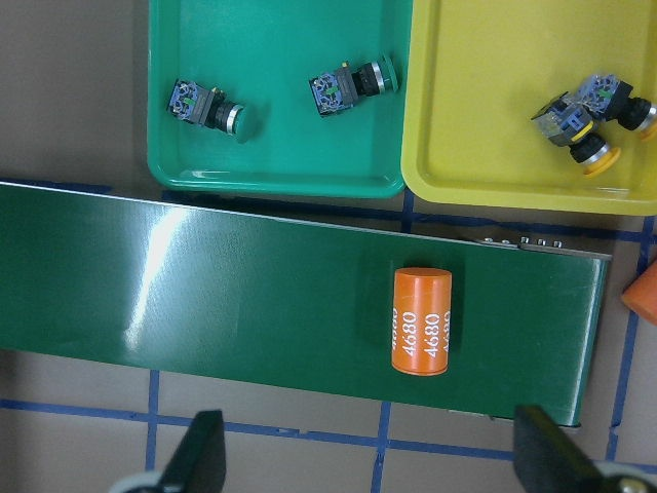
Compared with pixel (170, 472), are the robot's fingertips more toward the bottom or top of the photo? top
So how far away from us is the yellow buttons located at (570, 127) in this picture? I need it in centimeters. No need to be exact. 43
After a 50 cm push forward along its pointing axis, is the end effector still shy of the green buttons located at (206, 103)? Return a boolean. false
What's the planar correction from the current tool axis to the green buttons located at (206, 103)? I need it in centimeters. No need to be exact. left 13, then up 16
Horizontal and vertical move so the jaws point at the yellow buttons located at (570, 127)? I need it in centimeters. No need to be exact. right 20, then up 13
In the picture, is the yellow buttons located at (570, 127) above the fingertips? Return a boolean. true
